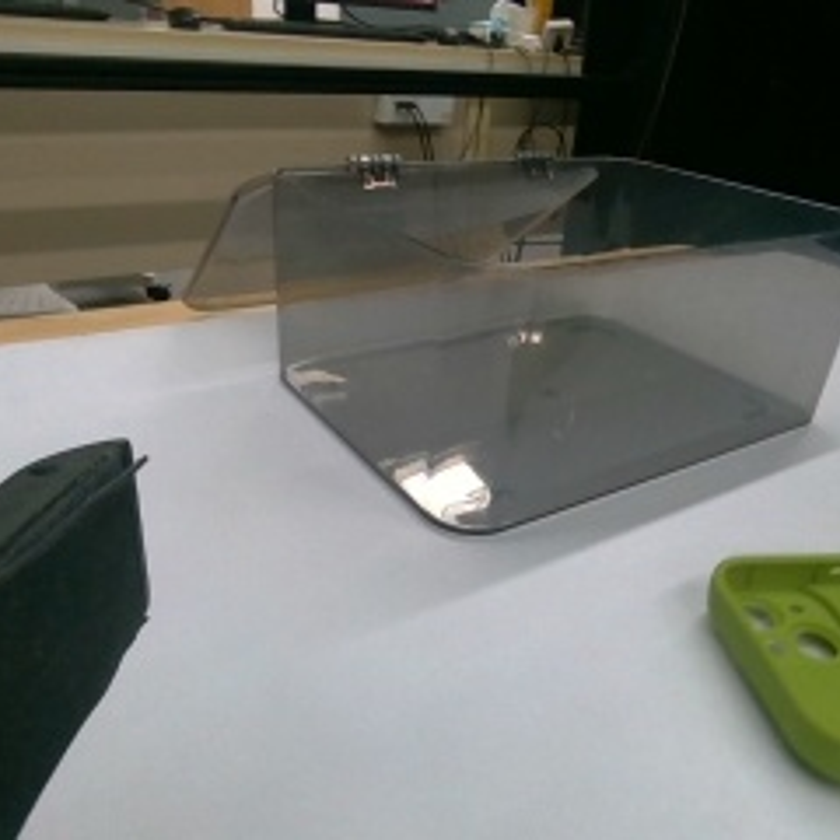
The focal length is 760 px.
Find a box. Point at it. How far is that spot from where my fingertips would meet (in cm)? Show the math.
Where the fingertips would meet: at (491, 463), depth ≈ 11.2 cm
Box: at (554, 351), depth ≈ 24.3 cm
Forward = object depth − fingertip depth = 24.3 − 11.2 = 13.1 cm
Right of the fingertips ≈ 3.3 cm
Down from the fingertips ≈ -2.8 cm
Straight-line distance = √(forward² + right² + down²) = √(13.1² + 3.3² + (-2.8)²) = 13.8 cm
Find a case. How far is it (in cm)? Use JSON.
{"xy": [813, 673], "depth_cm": 20.9}
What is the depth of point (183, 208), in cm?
142.4
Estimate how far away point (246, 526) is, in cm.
26.3
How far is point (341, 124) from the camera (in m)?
1.487
